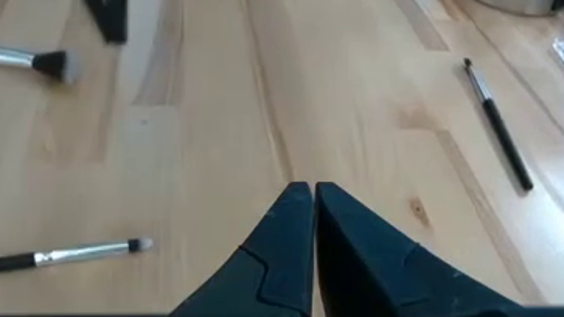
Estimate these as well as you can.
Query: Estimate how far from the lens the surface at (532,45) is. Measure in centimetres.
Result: 44.6
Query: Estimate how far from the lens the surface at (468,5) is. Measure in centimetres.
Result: 48.6
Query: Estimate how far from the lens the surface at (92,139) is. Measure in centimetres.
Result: 28.6
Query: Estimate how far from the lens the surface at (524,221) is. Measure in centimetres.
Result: 29.5
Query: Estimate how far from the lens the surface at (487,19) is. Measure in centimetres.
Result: 47.0
